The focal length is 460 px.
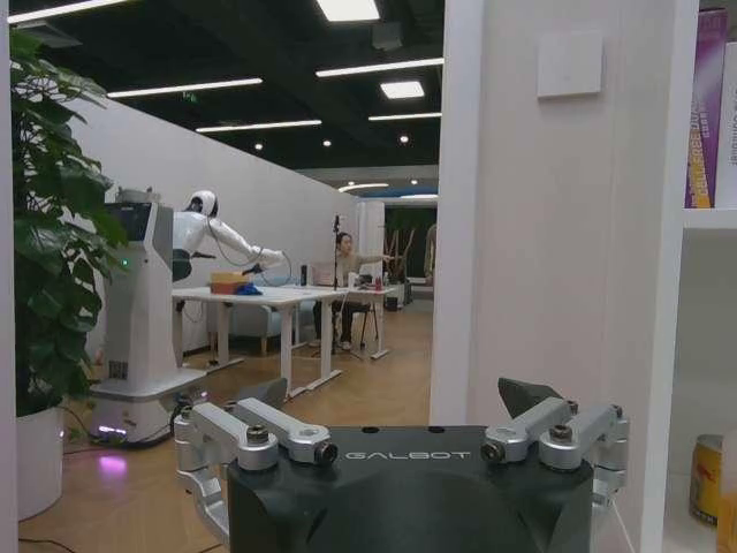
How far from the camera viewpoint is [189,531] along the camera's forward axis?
1.681 metres

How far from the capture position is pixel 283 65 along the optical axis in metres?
6.010

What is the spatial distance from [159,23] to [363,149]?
315.3 centimetres

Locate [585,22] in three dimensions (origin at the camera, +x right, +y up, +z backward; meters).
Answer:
(0.319, 0.381, -0.664)

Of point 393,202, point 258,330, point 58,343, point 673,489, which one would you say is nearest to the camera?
point 673,489

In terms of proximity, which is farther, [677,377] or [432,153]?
[432,153]

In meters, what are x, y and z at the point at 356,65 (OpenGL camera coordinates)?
(-0.172, 2.890, -6.057)

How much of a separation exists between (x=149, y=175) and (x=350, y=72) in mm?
3340

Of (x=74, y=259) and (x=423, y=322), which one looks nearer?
(x=74, y=259)

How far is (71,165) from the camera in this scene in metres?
1.842

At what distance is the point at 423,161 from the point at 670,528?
665.4 centimetres

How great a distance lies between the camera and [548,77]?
26.64 inches

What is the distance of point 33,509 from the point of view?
5.772 ft

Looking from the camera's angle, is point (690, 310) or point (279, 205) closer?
point (690, 310)

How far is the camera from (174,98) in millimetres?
7455

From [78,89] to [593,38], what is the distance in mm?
1948

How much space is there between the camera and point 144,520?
1742mm

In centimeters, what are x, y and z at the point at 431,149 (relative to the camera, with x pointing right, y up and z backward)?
(92.0, 195.6, -673.2)

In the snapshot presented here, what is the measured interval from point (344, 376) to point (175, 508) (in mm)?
2243

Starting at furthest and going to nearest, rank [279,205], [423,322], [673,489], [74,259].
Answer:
1. [423,322]
2. [279,205]
3. [74,259]
4. [673,489]

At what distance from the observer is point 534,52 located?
689 mm

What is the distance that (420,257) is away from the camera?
651.8cm

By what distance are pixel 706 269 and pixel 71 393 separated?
7.105ft
